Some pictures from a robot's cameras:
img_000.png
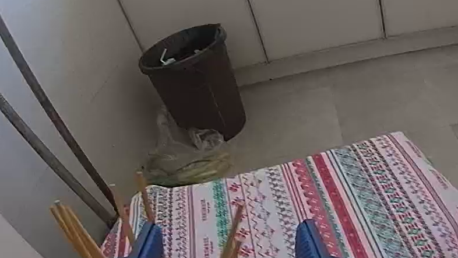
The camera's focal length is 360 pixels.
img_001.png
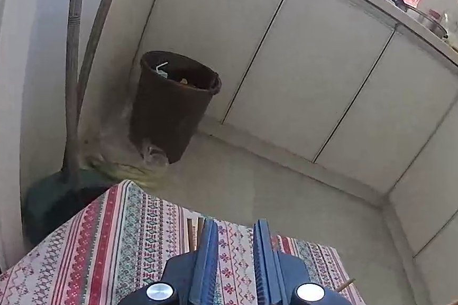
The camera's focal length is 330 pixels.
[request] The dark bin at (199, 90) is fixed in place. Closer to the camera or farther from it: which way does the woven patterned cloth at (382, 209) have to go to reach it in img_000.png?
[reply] farther
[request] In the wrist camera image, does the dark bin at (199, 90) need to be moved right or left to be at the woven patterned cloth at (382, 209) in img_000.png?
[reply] right
